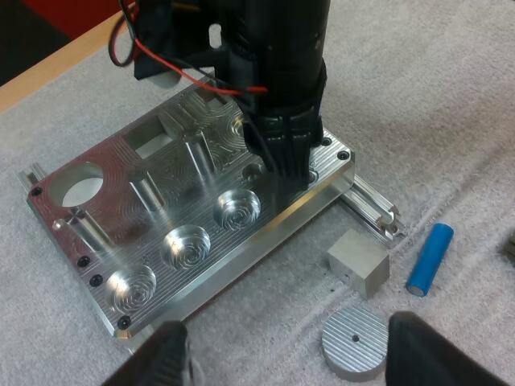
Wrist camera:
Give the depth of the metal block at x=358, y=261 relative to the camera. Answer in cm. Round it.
It's 39 centimetres away.
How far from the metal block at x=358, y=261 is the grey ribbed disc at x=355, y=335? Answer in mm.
57 millimetres
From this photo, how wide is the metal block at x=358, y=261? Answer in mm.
53 millimetres or so.
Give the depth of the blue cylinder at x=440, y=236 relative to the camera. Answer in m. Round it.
Maybe 0.42 metres.
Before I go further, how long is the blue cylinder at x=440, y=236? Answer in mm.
Around 68 millimetres, longest side.
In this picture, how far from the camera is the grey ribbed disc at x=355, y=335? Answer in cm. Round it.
Around 37 centimetres.
